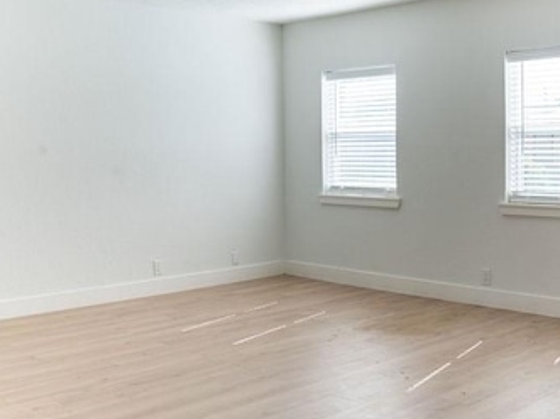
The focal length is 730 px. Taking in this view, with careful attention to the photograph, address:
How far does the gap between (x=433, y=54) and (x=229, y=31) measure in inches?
84.7

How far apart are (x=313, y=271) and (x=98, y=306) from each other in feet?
7.41

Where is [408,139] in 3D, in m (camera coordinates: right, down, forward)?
(1.19, -0.65, 6.70)

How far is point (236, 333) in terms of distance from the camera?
5429mm

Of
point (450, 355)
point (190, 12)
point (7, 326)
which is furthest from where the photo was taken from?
point (190, 12)

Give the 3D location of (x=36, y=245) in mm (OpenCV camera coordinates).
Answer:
(-2005, 296, 6238)

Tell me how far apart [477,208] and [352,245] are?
59.7 inches

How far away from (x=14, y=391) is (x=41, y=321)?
1.74 metres

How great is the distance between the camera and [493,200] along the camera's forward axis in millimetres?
6050

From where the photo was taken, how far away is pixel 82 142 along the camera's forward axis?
6.48 metres

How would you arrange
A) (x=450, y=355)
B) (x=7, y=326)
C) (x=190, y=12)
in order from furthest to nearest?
(x=190, y=12) > (x=7, y=326) > (x=450, y=355)

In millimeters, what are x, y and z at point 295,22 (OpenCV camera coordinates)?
(163, -1965, 7631)

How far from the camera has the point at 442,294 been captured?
21.2 ft

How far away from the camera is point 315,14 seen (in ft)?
23.6

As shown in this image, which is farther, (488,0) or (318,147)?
(318,147)

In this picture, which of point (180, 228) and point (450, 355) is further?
point (180, 228)

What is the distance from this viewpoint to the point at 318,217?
7.60 m

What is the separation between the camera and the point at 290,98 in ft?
25.6

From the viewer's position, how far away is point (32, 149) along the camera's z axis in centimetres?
620

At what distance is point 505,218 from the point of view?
5.97m

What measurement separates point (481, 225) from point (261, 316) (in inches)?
79.2

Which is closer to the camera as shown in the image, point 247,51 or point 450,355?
point 450,355

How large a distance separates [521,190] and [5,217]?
13.8 ft
